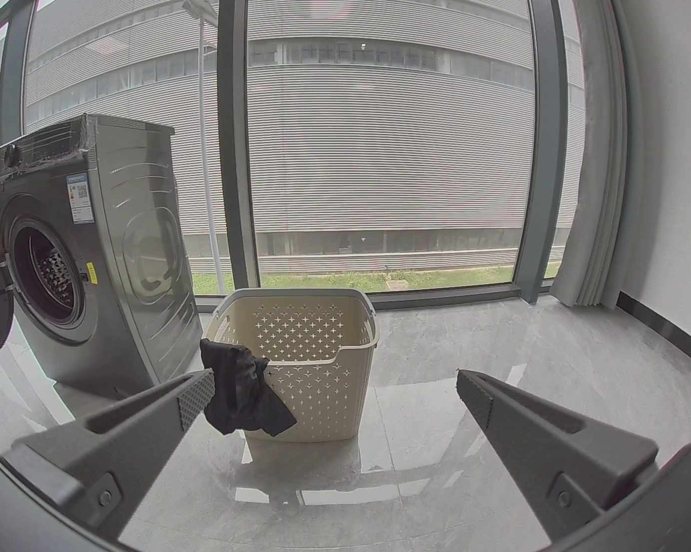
The spot at pixel x=265, y=312 sits 28.9 inches from the camera.
From the viewpoint of this photo, the dark garment at x=241, y=389 is 17.6 inches away.
The estimated distance from the grey washing machine at x=109, y=240 to the spot at pixel x=316, y=202 is 30.8 inches.
The photo places the spot at pixel x=319, y=144 at a depth of 37.8 inches.
Relative to the camera, the spot at pixel x=313, y=192 sits at a depth of 41.1 inches.
